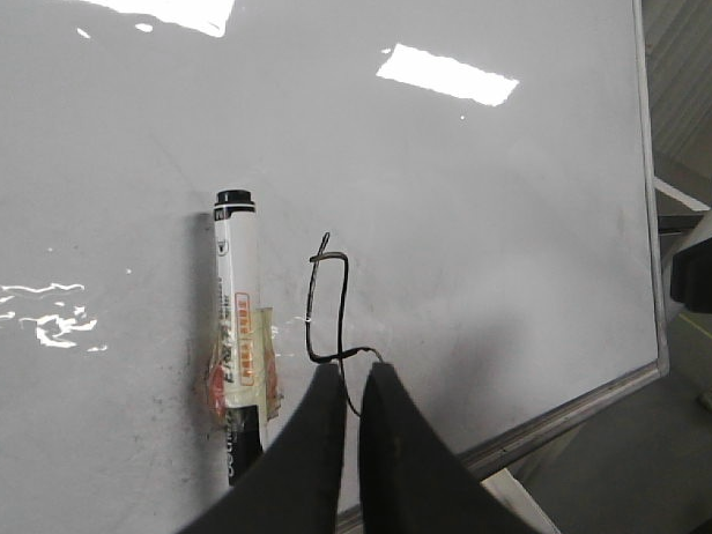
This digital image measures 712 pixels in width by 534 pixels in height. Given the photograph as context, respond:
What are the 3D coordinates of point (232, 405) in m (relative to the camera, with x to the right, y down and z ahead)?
(-0.044, 0.050, 0.209)

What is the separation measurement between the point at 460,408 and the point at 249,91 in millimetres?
221

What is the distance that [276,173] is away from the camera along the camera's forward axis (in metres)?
0.248

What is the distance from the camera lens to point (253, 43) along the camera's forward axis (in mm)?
239

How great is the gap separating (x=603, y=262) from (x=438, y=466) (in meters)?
0.480

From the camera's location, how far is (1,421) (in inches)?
6.93

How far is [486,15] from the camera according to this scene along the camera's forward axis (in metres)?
0.371

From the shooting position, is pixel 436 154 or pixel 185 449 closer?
pixel 185 449

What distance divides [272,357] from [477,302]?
17.1 cm

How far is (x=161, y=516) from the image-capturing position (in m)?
0.213

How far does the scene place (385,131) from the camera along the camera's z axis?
300mm

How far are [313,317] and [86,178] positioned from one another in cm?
11.4

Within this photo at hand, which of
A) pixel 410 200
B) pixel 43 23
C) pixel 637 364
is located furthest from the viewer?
pixel 637 364

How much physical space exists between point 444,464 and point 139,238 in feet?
0.521

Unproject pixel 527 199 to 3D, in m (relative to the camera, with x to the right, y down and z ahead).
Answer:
(0.124, -0.049, 0.412)

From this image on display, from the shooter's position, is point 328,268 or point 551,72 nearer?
point 328,268

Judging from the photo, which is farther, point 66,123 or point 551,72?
point 551,72

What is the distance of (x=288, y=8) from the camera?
25.2cm

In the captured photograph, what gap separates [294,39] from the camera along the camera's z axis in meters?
0.255

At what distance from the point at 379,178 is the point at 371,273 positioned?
0.050 m

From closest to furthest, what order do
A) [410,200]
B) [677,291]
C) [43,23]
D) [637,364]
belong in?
[43,23] < [677,291] < [410,200] < [637,364]

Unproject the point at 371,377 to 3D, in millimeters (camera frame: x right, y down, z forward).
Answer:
(3, 20, 106)

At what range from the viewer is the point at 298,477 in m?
0.075
